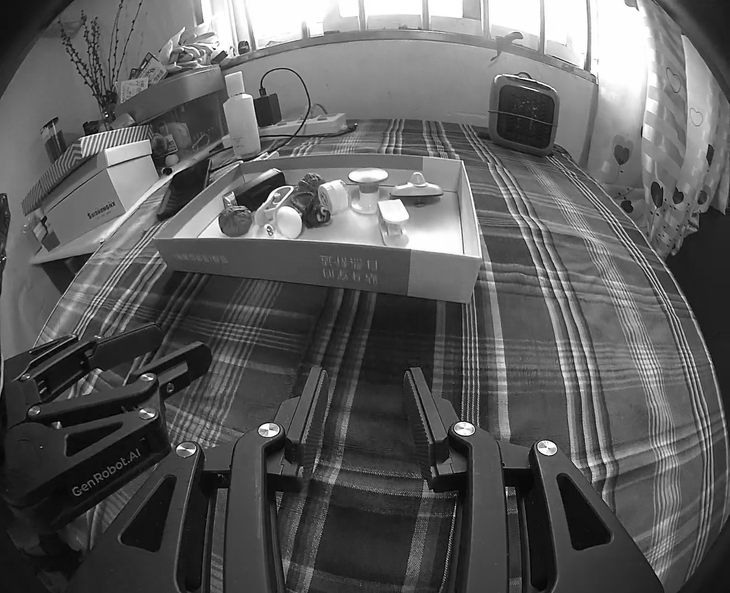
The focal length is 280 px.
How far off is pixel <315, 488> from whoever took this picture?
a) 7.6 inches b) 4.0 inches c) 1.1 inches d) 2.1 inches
b
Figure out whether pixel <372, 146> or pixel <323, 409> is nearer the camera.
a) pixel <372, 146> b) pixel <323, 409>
b
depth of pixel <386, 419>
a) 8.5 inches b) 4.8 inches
b
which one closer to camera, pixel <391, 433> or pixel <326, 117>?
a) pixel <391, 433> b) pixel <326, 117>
a
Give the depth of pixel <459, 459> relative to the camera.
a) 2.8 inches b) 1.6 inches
a
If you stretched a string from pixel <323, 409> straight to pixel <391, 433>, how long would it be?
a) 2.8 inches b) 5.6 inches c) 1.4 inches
c
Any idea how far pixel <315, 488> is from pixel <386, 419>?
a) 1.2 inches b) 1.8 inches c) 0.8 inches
b
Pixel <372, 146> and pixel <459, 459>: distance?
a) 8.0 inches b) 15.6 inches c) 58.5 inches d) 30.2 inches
b
